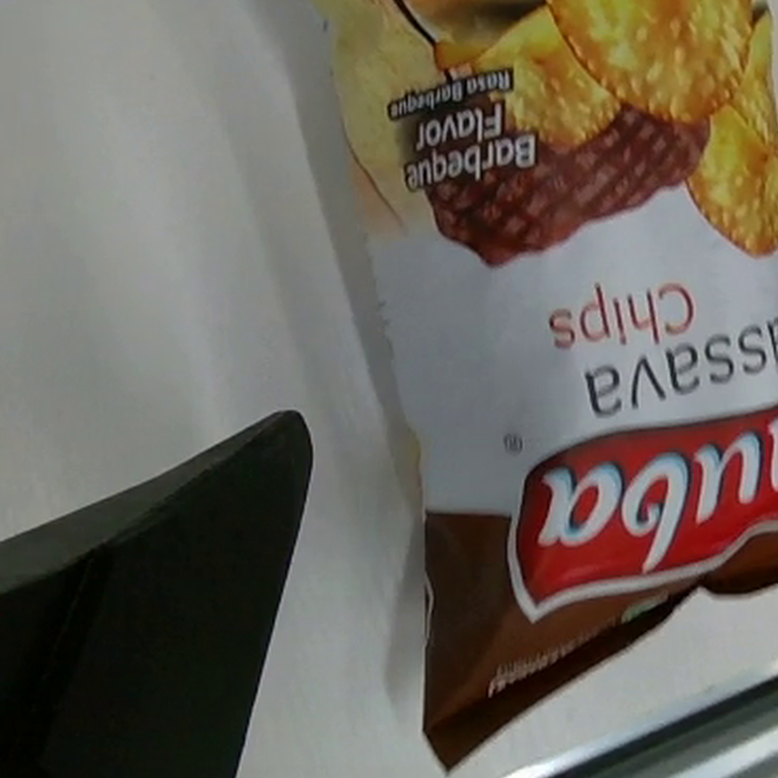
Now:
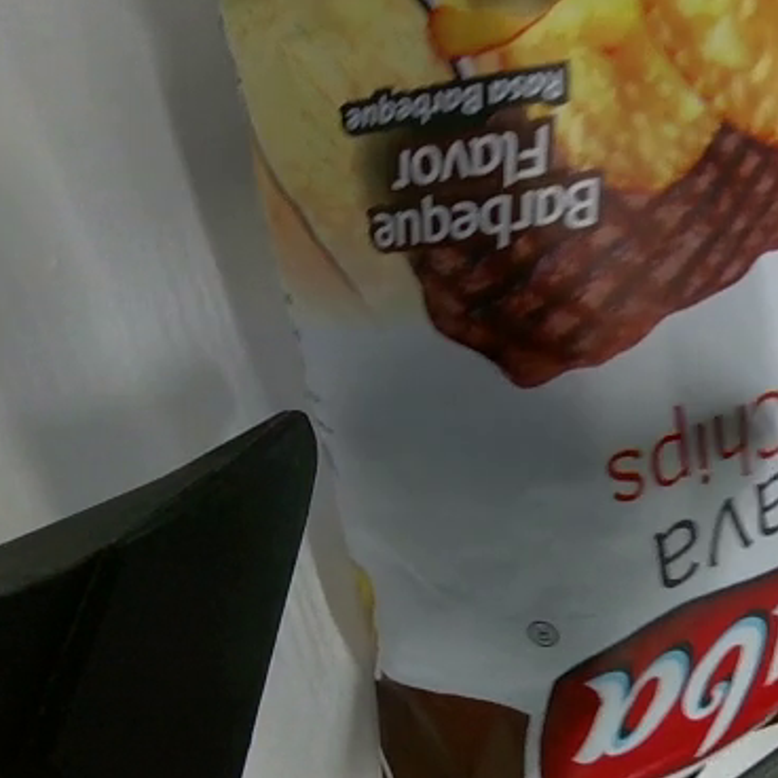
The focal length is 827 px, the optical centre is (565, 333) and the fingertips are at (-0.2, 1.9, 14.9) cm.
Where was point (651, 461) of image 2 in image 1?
[580, 321]
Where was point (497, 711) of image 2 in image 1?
[493, 520]
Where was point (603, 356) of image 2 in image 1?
[543, 247]
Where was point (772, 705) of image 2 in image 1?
[709, 548]
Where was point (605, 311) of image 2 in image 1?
[543, 218]
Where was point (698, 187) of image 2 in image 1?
[605, 143]
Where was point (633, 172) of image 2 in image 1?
[558, 133]
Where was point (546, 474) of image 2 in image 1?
[509, 325]
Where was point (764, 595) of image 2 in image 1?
[682, 440]
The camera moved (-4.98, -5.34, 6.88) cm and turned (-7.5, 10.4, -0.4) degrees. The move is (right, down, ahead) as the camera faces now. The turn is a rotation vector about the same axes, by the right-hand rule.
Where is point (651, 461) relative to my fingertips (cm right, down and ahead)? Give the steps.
Match in image 1: (580, 321)
Lens distortion: small
Corrected for the turn = (580, 321) rotated by (7.5, -10.4, 0.4) degrees = (428, 210)
Disparity in y = 210 - 461 = -251 px
Pixels from centre = 210 - 333 = -123 px
Depth = (focal length * move down - pixels from centre * move ahead) / disparity = (827 * (-5.34) - (-123) * 6.88) / (-251) = (-4416.18 - (-846.24)) / (-251) = -3569.94 / (-251) = 14.2 cm
Right of the camera = (x - centre x) * depth / focal length = (651 - 565) * 14.2 / 827 = 1.5 cm
Down from the camera = (y - centre y) * depth / focal length = (461 - 333) * 14.2 / 827 = 2.2 cm
Offset = (right, down, depth) - fingertips = (1.5, 2.2, 14.2) - (-0.2, 1.9, 14.9) = (1.7, 0.3, -0.7) cm
Between the fingers? yes
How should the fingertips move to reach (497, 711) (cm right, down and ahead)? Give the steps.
Match in image 1: (493, 520)
Lens distortion: small
Corrected for the turn = (493, 520) rotated by (7.5, -10.4, 0.4) degrees = (340, 412)
Disparity in y = 412 - 711 = -299 px
Pixels from centre = 412 - 333 = 79 px
Depth = (focal length * move down - pixels from centre * move ahead) / disparity = (827 * (-5.34) - 79 * 6.88) / (-299) = (-4416.18 - 543.52) / (-299) = -4959.7 / (-299) = 16.6 cm
Right of the camera = (x - centre x) * depth / focal length = (497 - 565) * 16.6 / 827 = -1.4 cm
Down from the camera = (y - centre y) * depth / focal length = (711 - 333) * 16.6 / 827 = 7.6 cm
Offset = (right, down, depth) - fingertips = (-1.4, 7.6, 16.6) - (-0.2, 1.9, 14.9) = (-1.2, 5.7, 1.7) cm
Between the fingers? no
